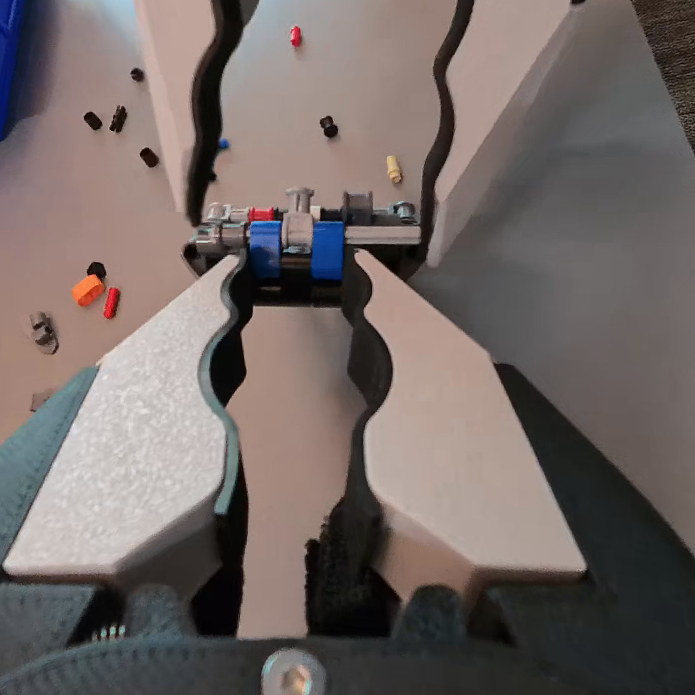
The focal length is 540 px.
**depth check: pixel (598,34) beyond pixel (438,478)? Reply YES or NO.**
YES.

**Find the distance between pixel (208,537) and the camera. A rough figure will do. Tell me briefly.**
The range from the camera to pixel (208,537) is 7 centimeters.

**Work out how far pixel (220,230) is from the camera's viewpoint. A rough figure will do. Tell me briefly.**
Pixel (220,230) is at a depth of 14 centimeters.

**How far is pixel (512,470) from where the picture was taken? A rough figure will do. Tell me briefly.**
The distance from the camera to pixel (512,470) is 8 centimeters.

